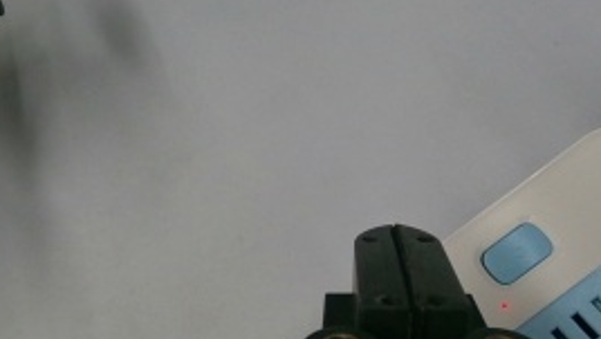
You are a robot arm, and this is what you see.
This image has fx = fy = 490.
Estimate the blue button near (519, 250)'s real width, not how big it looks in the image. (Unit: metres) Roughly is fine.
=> Around 0.01m
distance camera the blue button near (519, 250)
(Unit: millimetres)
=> Around 132mm
